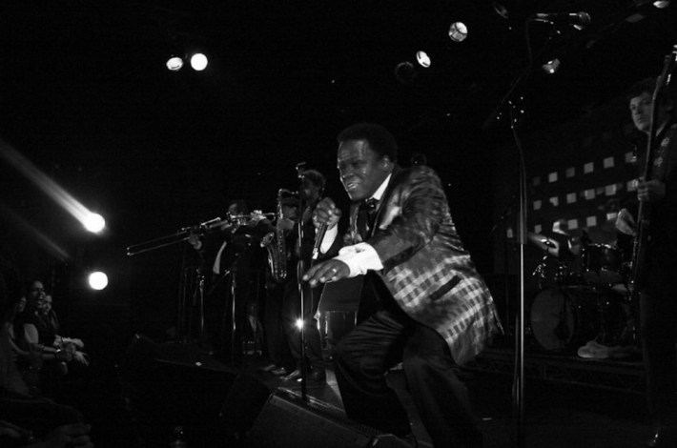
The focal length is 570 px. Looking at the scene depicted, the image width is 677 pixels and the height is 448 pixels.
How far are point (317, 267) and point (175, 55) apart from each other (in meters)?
7.78

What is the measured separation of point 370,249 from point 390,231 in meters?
0.14

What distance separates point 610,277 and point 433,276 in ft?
16.8

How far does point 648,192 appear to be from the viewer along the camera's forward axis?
3.09m

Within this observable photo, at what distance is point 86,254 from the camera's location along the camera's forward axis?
1166 centimetres

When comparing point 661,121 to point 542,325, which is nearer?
point 661,121

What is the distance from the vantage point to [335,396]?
16.8ft

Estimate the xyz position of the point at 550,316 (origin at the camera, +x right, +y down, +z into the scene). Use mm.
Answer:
(3091, 1355, 8297)

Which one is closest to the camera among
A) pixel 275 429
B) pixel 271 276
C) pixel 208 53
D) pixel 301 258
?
pixel 275 429

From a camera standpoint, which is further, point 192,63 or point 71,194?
point 71,194

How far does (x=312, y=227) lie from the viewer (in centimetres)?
618

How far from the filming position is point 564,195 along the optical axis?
10.5 metres

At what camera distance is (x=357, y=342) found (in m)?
3.00

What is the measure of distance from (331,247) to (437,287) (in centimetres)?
264

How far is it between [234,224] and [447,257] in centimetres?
544

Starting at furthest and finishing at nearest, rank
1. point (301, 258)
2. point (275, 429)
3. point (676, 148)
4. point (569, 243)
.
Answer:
point (569, 243)
point (301, 258)
point (676, 148)
point (275, 429)

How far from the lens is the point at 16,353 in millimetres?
5121

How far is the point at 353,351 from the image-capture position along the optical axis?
296 cm

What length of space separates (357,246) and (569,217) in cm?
879

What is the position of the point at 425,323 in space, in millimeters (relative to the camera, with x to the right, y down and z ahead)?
(398, 455, 2600)

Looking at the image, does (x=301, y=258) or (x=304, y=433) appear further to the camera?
(x=301, y=258)

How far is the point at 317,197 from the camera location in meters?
5.84

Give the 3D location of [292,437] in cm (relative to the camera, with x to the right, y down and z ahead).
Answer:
(-20, 93, 248)
